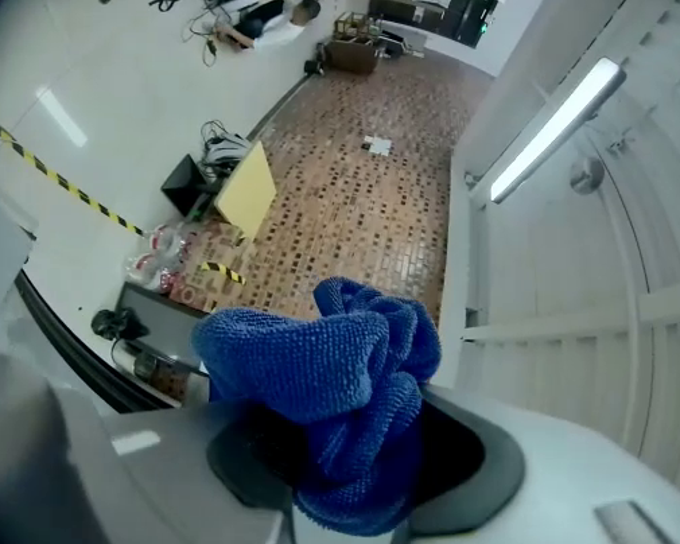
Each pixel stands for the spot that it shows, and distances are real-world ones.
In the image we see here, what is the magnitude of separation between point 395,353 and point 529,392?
1469 mm

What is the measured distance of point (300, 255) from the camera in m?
1.638

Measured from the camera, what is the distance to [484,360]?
1298mm

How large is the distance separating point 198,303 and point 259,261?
24.35 inches

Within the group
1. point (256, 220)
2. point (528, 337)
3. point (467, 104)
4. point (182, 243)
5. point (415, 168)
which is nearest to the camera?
point (528, 337)

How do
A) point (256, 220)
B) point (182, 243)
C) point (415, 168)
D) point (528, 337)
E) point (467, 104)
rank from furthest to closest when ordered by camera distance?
1. point (467, 104)
2. point (415, 168)
3. point (256, 220)
4. point (182, 243)
5. point (528, 337)

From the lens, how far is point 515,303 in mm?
1142

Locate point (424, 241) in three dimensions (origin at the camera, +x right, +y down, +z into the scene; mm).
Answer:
(743, -277, 1699)

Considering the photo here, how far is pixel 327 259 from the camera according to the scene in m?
1.630

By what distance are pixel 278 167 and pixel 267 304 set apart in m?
1.342

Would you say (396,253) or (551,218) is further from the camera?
(396,253)

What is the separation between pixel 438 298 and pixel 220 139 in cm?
235.6

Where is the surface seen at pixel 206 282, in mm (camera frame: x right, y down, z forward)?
(-787, 51, 1120)

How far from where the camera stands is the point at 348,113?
7.380 feet

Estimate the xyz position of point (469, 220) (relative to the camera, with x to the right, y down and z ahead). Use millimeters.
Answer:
(1272, -540, 1771)

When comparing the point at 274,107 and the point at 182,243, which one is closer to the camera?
the point at 182,243

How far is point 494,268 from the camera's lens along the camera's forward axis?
1.473 m

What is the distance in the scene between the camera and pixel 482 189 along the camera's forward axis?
1732 mm

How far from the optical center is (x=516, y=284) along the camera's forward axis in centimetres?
117.0

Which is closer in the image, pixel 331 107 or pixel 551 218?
pixel 551 218

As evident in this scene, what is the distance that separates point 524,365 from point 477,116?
2.407 metres

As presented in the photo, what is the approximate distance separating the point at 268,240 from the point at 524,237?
6.655 feet

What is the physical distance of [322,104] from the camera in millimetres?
2300
